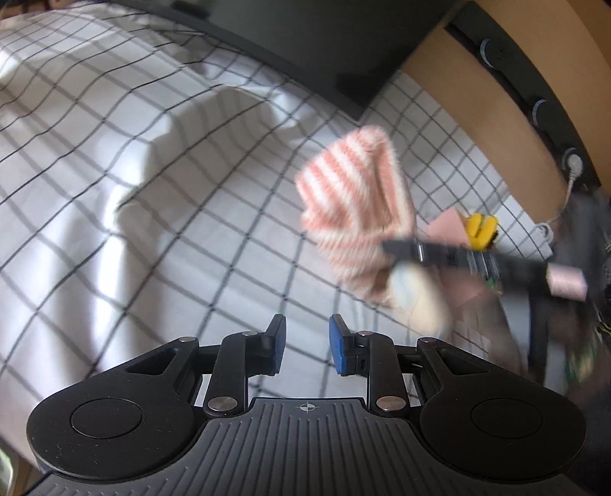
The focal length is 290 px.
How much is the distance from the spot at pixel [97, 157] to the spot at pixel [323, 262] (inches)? 8.9
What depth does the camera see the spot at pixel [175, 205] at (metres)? 0.206
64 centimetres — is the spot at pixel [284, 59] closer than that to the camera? yes
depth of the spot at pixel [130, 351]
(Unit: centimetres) 12.7
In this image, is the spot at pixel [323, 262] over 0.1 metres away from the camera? yes
